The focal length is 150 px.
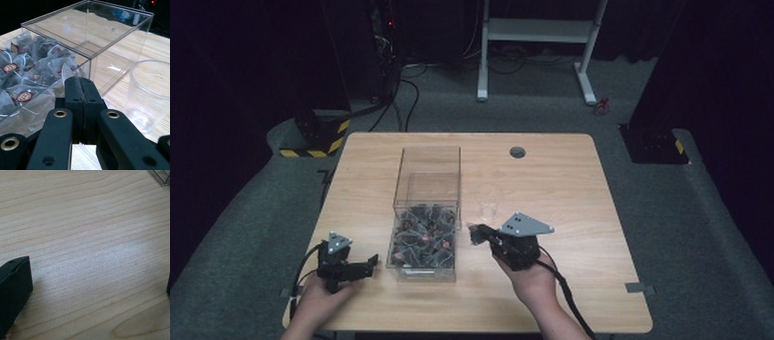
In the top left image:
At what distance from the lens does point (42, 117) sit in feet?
0.613

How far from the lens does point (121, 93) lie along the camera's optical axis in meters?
0.302

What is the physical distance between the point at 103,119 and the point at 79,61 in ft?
0.487

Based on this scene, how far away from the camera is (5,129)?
0.143 metres

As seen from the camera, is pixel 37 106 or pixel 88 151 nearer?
pixel 37 106

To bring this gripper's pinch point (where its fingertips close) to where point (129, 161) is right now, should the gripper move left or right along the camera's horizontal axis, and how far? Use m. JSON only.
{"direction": "right", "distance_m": 0.020}

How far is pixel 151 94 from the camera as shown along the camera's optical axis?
0.571ft

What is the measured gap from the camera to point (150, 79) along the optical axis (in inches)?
9.36

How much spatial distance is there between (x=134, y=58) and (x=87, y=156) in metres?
0.223

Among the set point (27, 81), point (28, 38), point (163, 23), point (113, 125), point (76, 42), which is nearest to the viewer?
point (113, 125)

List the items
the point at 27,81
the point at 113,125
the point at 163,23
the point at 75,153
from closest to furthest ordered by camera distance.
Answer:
the point at 113,125 < the point at 27,81 < the point at 75,153 < the point at 163,23

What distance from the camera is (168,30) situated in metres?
1.630

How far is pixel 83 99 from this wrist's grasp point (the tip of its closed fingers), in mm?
25

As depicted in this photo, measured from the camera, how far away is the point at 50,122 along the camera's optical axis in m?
0.067

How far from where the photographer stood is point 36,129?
19.0 cm

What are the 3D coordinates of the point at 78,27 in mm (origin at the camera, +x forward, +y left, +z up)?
(385, 18, 144)

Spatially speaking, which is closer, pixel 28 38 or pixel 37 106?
pixel 37 106

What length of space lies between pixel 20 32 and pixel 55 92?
37.0 cm

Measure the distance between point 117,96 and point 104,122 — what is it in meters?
0.232

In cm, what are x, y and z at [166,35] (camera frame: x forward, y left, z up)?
(178.6, -86.6, 54.1)

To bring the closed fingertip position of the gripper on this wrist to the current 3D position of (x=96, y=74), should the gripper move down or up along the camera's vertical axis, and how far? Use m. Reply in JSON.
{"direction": "up", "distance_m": 0.024}

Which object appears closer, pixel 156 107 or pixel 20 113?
pixel 20 113

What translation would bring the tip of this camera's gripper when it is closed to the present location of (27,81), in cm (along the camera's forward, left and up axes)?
(7.4, 6.7, 1.3)

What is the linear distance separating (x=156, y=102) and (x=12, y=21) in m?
1.208

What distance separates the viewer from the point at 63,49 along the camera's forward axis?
0.218m

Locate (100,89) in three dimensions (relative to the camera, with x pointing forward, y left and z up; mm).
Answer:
(272, -25, -8)

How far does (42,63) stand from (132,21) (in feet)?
0.742
